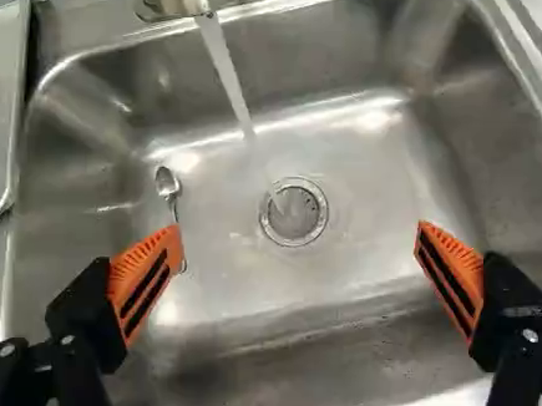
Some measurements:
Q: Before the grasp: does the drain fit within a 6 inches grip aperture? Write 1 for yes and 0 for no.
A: 1
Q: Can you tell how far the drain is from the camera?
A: 19.1 inches
